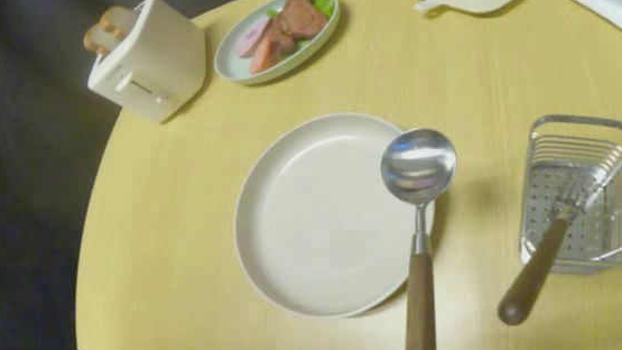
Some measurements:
Can you see whether the spot at [520, 57] or the toaster is farther from the camera?
the toaster
Please tell me the depth of the white plate at [314, 217] as seen from the camera.
0.364 m
